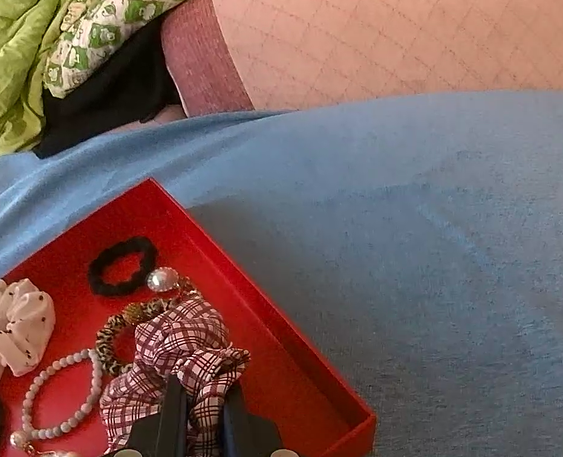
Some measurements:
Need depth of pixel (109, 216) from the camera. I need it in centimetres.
I'd say 26.3cm.
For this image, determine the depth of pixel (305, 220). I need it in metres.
0.244m from the camera.
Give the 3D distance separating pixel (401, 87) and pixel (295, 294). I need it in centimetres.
Around 30.4cm.
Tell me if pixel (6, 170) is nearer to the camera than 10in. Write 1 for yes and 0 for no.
0
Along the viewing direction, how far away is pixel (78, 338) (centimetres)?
It's 20.4cm away.
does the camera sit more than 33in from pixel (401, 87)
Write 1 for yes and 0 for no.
0
